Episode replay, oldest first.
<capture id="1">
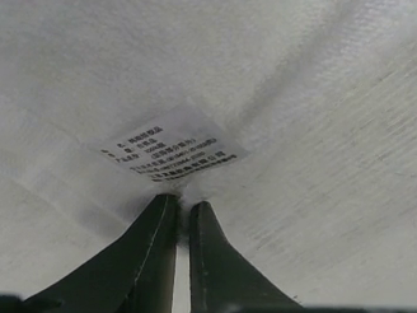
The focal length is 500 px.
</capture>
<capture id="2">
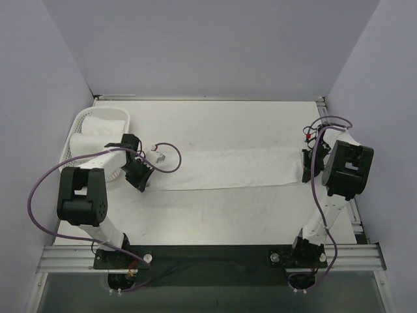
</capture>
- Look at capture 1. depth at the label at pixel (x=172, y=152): 0.14 meters.
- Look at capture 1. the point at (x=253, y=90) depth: 0.13 meters.
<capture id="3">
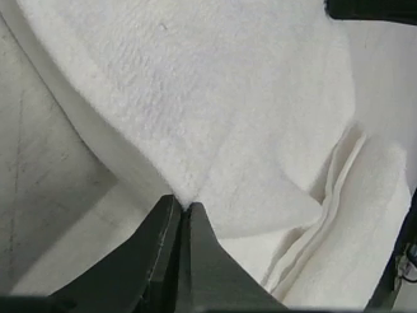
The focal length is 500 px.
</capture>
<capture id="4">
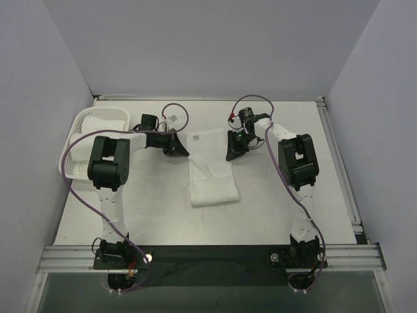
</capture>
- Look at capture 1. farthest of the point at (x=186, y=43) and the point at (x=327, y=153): The point at (x=327, y=153).
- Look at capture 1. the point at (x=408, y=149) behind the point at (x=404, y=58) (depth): 0.02 meters.
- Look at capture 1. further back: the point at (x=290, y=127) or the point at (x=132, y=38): The point at (x=290, y=127).
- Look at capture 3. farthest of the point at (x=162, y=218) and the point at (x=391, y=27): The point at (x=391, y=27).
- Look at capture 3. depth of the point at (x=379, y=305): 0.57 meters.
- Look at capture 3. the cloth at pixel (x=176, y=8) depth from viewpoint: 0.16 meters.
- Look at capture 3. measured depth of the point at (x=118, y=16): 0.14 meters.
